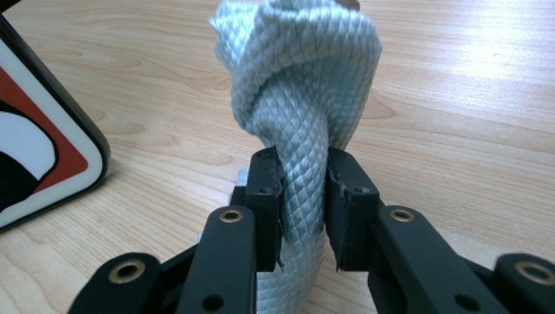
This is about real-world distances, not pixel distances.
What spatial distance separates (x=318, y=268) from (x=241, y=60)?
0.07 m

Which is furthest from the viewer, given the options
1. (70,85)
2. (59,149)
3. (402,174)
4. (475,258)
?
(70,85)

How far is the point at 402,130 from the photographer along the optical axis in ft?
0.52

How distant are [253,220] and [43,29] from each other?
1.577 feet

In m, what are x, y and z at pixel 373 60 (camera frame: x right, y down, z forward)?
(0.029, -0.028, 0.084)

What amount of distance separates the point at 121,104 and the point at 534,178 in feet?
0.91

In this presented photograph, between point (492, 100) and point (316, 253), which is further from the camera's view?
point (492, 100)

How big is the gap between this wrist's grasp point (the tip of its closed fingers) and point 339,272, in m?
0.05

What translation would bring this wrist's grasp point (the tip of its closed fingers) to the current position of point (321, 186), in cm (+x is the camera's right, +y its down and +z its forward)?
(0.5, 0.3, -2.5)

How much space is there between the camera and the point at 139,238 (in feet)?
0.53

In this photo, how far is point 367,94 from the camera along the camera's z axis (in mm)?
92

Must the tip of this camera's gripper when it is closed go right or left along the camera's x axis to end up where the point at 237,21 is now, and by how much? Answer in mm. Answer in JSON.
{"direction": "left", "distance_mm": 21}

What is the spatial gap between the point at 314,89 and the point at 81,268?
0.16 m

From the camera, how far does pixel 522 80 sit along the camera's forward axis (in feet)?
0.52

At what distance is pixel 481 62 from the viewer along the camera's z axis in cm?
17.1

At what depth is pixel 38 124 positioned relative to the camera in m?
0.16

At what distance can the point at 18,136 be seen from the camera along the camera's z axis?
159mm

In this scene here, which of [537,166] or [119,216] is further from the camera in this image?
[119,216]

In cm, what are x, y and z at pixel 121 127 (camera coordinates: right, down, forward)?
(-12.1, -2.3, 22.0)

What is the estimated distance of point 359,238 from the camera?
0.245 ft

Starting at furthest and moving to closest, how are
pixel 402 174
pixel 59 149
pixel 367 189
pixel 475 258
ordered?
pixel 59 149 > pixel 402 174 > pixel 475 258 > pixel 367 189

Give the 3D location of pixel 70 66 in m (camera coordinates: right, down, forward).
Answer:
(-0.221, -0.097, 0.302)

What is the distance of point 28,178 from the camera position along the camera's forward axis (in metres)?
0.17

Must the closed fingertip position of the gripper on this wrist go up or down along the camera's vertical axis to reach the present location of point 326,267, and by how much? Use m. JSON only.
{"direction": "down", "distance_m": 0.043}

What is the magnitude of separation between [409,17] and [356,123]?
0.532ft

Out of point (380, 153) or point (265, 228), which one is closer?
point (265, 228)

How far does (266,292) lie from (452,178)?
10.4 cm
